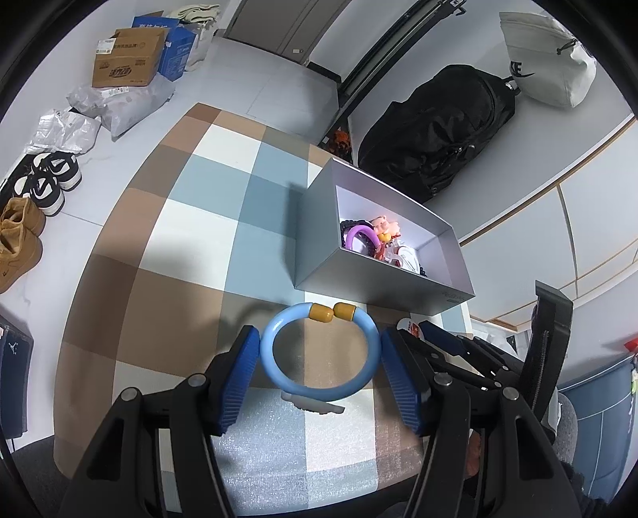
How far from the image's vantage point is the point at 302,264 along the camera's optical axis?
0.620 feet

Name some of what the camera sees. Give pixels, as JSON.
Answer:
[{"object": "blue bangle", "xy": [320, 351]}]

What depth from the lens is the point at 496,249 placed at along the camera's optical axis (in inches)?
19.70

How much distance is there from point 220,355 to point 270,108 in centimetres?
134.0

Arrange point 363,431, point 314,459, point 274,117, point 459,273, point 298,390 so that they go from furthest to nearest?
point 274,117 > point 459,273 > point 363,431 > point 314,459 > point 298,390

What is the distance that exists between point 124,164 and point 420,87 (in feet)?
2.91

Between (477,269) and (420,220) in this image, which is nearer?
(420,220)

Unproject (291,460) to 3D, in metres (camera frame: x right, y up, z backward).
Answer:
(-0.018, -0.124, -0.127)

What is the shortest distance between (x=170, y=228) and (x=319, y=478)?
0.21 m

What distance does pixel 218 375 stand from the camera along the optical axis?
77 mm

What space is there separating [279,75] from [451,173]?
5.247 feet

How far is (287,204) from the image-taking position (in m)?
0.23

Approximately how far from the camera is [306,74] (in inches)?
63.27

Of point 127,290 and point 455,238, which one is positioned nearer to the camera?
point 127,290

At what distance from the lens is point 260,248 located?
0.19m

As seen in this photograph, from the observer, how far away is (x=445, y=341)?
21.4 centimetres

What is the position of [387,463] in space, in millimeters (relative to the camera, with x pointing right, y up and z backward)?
(59, -163, -156)

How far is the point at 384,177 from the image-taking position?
0.54 metres
